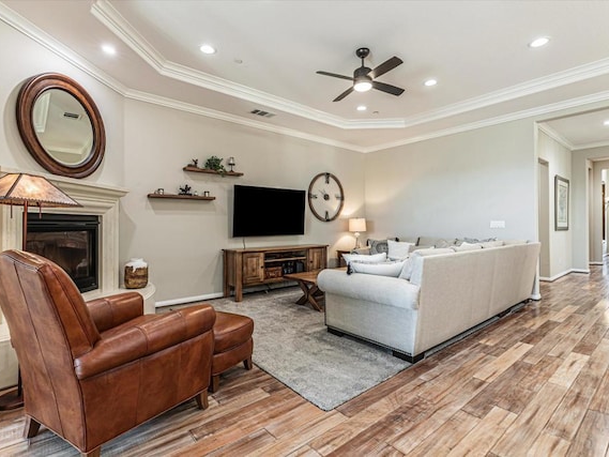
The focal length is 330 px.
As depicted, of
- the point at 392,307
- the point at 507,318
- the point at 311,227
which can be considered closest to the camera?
the point at 392,307

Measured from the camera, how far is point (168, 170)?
456 centimetres

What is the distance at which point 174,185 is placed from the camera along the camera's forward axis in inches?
181

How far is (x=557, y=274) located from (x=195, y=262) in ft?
22.6

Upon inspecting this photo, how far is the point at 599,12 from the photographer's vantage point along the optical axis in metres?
2.81

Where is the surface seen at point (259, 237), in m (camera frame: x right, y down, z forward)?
(-0.75, 0.14, 5.46)

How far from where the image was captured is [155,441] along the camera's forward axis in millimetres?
1761

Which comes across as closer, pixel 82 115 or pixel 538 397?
pixel 538 397

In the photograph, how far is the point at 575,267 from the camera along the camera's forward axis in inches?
284

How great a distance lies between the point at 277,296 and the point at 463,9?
4156 mm

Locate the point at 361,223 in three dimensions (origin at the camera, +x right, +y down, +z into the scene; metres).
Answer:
(1.17, -0.11, 6.70)

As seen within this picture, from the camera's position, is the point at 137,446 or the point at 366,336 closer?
the point at 137,446

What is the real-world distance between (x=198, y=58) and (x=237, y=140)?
1.66m

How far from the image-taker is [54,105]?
314cm

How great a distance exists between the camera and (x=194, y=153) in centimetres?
479

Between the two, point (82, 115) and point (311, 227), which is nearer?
point (82, 115)

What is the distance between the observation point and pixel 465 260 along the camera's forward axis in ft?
9.59

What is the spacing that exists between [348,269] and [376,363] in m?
0.85

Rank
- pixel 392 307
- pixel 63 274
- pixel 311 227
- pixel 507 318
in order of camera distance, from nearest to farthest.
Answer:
pixel 63 274
pixel 392 307
pixel 507 318
pixel 311 227

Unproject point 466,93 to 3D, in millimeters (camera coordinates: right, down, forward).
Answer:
(2278, -1902, 4565)

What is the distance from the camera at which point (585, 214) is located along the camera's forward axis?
714cm

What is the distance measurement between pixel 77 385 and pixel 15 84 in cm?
272

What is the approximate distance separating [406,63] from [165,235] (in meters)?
3.77
